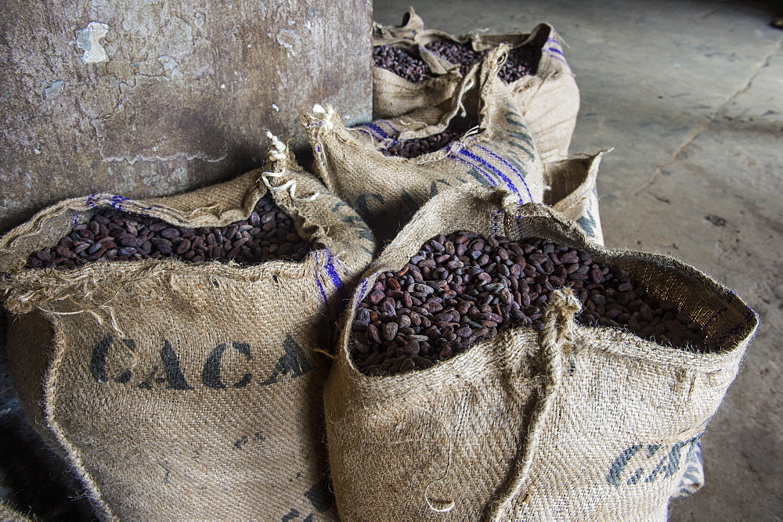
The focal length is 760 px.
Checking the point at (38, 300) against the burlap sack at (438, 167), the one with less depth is the point at (38, 300).
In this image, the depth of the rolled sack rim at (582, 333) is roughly 98.9 cm.
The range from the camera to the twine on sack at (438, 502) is 105.2 cm.
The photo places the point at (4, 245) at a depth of 119.5 cm.
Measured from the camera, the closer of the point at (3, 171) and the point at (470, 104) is the point at (3, 171).
